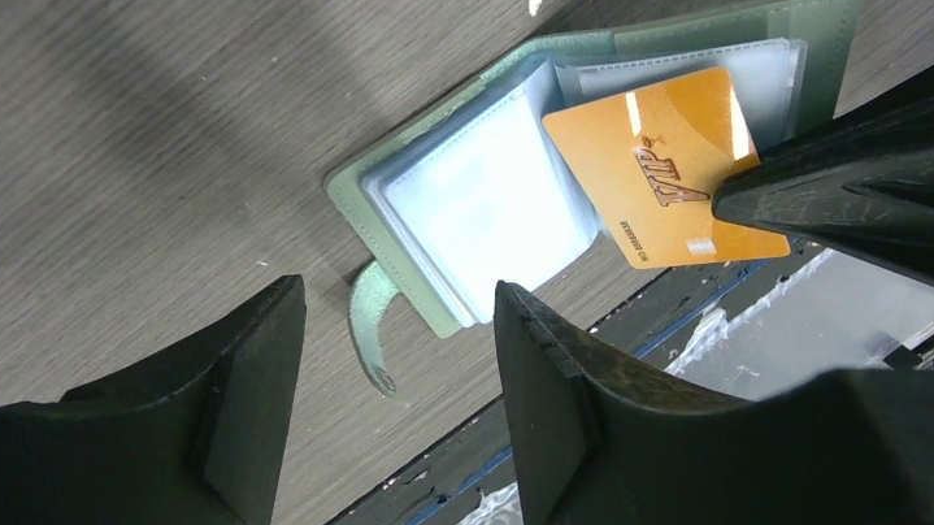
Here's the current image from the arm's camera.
Is the card less than 4 cm away from the gripper tips or not?
No
